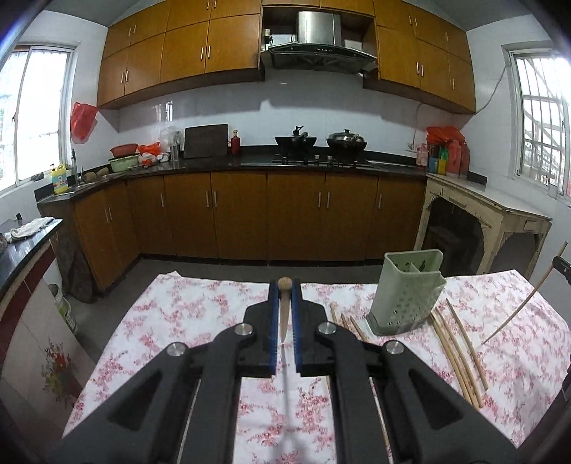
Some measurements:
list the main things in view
brown cabinets, range hood, pans, dark counter, windows, cream side table, pale green holder, flowered cloth, thin sticks, black gripper
Work out how far the point at x=191, y=154 is from the camera's viewpoint.
1.77 metres.
I want to know how far the pale green perforated utensil holder near x=407, y=293 is from the camera.
0.30 metres.
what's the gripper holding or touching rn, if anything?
looks like a thin upright stick with a brown tip
Range to the flowered tablecloth near x=186, y=321?
0.36 metres.
What is the distance between the camera and the point at x=335, y=179?
1.39 metres.
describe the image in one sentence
A composite-looking kitchen scene with brown cabinets, a dark counter with pans on a stove and a range hood, and in front a flowered cloth with a pale green holder and several thin sticks, with black gripper parts at the bottom.
